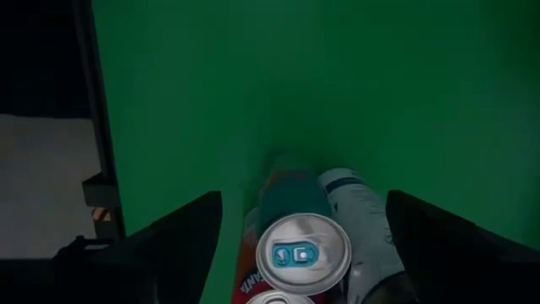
### What's the move from fingertips to the white-grey can at (357, 205), per gripper axis? [mm] Answer in JSON. Use signs: + is right and down and forward.
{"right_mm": 47, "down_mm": 44, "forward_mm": 69}

